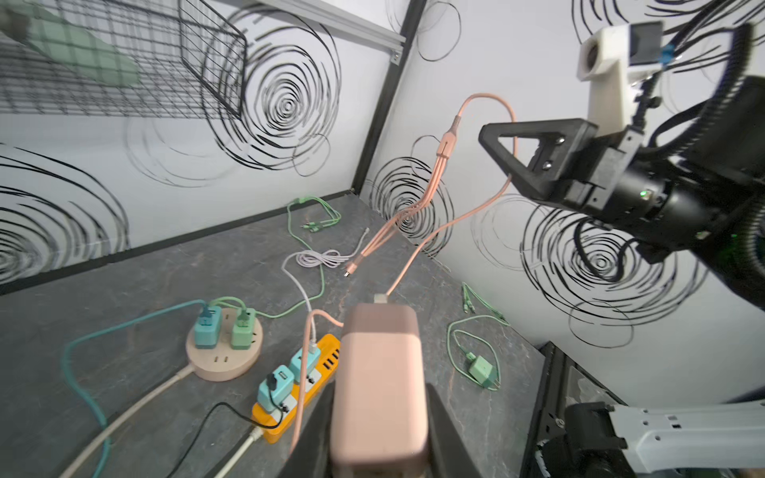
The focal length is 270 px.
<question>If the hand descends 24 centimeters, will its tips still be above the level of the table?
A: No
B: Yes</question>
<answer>B: Yes</answer>
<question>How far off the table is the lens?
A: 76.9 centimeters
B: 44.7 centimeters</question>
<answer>B: 44.7 centimeters</answer>
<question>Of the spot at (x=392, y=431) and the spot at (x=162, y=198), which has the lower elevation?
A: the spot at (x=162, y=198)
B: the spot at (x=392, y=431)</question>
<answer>A: the spot at (x=162, y=198)</answer>
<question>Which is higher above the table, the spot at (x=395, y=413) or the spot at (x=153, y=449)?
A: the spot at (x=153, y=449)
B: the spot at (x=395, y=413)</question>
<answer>B: the spot at (x=395, y=413)</answer>
